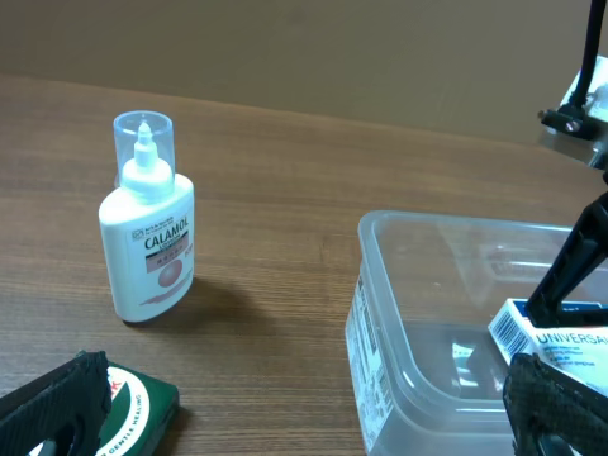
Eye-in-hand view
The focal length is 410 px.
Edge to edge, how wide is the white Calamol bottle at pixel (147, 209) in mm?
55 mm
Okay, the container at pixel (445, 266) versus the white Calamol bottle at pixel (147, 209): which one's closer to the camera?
the white Calamol bottle
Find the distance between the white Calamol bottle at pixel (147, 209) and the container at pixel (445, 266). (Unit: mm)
193 mm
